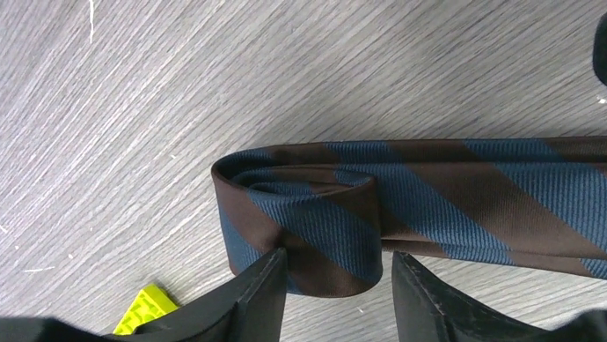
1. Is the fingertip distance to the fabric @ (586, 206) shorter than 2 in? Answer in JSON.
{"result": false}
